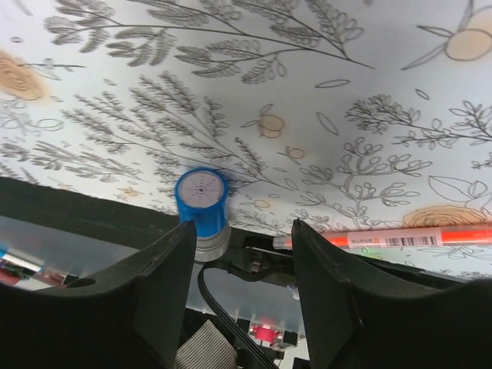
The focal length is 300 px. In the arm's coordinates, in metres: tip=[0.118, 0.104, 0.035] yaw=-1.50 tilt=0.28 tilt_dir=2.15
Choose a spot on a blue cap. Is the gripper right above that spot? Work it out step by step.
Blue cap: pixel (201, 191)
Going straight down, the gripper lands at: (255, 183)
Offset right in the picture ≈ -0.025 m
Offset up in the picture ≈ 0.007 m (measured parallel to the ground, though from here the point appears below the landing spot)
Picture right, in the arm's axes = (cos(yaw), sin(yaw)) = (cos(-1.50), sin(-1.50)) = (0.071, -0.997)
Picture up, in the arm's axes = (-sin(yaw), cos(yaw)) = (0.997, 0.071)
Move = offset right * picture right + offset up * picture up = -0.025 * (0.071, -0.997) + 0.007 * (0.997, 0.071) = (0.005, 0.025) m
Goal = tip + move = (0.118, 0.104) + (0.005, 0.025) = (0.123, 0.129) m
Length of the move = sqrt(0.005^2 + 0.025^2) = 0.025 m
Lined up (within 0.02 m)? 0.025 >= 0.02, so no
